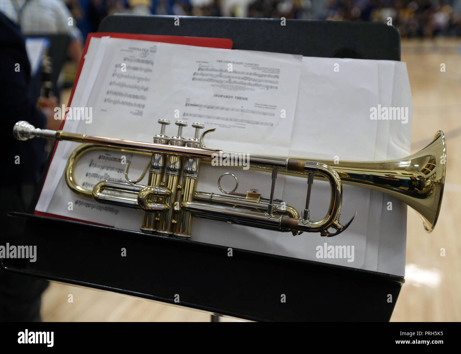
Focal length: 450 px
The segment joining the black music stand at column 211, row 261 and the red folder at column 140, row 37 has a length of 305 millimetres.
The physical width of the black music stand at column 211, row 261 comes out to 445 millimetres.
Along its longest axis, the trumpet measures 479 millimetres.
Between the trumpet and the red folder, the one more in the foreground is the trumpet.
